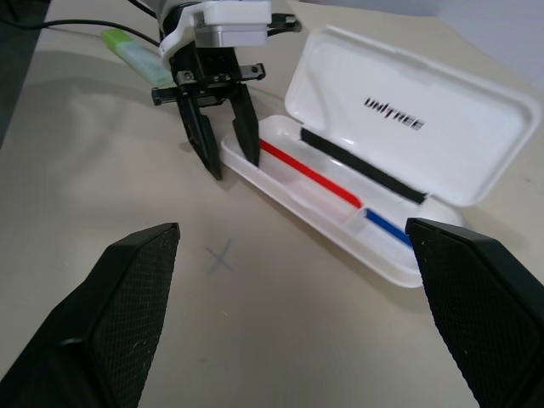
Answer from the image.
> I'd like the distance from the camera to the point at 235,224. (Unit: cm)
26.1 cm
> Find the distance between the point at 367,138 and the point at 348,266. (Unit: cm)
12.7 cm
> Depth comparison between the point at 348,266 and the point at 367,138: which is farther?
The point at 367,138
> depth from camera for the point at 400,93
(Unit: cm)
29.0 cm
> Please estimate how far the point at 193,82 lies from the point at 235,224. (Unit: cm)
12.2 cm
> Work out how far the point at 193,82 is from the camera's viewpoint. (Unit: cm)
27.4 cm
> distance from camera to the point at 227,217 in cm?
26.5 cm
